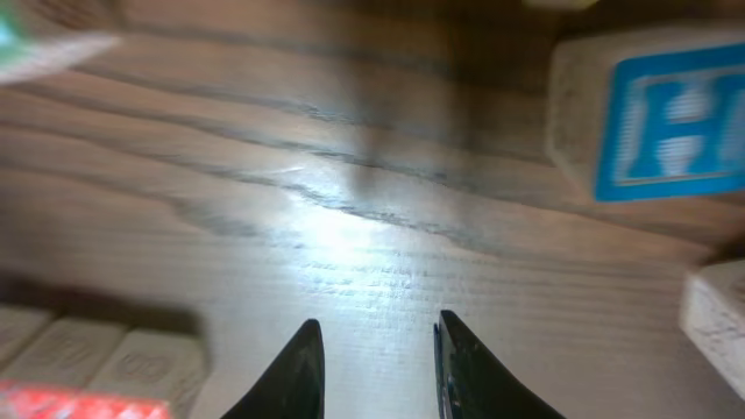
- Right or left — which way should the gripper go to back away from the small pale wooden cube at [154, 368]?
- Right.
- Is the block at [63, 359] to the right of the robot's fingers? (Y/N)
- N.
- Does a 5cm forward stroke of the gripper leave the fingertips short of the block at [63, 359]? (Y/N)
- N.
